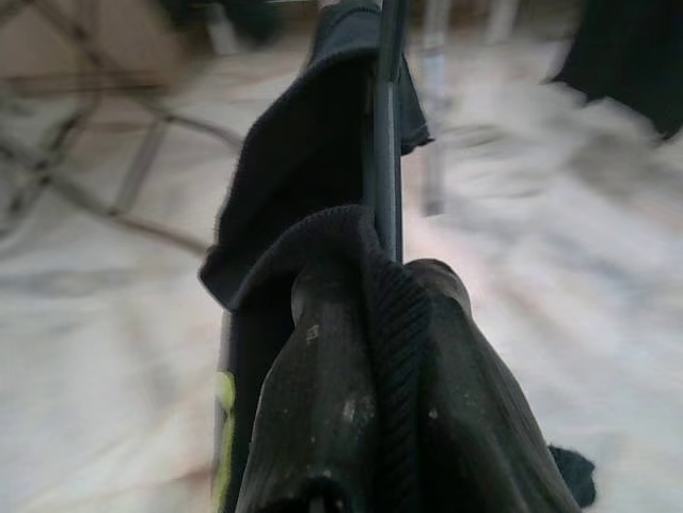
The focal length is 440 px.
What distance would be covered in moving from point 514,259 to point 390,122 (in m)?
0.876

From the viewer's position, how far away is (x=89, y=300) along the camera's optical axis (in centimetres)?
88.3

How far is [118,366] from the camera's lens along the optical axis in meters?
0.810

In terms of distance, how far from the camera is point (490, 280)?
879mm

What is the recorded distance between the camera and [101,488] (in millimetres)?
703

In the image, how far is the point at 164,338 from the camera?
82.9cm

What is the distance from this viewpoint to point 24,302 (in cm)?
89.2

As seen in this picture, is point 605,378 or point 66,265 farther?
point 66,265

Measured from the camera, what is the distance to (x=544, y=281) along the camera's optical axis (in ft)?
2.867

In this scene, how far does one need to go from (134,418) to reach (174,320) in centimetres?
18.5

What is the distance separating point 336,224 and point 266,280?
2.9 cm

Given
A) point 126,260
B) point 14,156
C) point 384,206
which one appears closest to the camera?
point 384,206

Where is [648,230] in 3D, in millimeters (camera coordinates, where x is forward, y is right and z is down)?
(938, 657, -54)

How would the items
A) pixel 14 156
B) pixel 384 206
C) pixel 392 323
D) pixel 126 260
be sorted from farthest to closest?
1. pixel 126 260
2. pixel 14 156
3. pixel 384 206
4. pixel 392 323

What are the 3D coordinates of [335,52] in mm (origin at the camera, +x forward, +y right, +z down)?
(120, -3, -56)

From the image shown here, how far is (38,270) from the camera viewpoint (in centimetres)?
93.6

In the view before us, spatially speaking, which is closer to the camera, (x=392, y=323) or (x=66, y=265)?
(x=392, y=323)

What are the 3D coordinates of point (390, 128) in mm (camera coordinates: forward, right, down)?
(102, 11, -30)

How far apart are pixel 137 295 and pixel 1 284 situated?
312 millimetres

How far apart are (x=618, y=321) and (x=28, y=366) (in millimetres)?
1128

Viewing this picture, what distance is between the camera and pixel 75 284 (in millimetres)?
908

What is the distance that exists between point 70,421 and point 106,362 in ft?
0.364
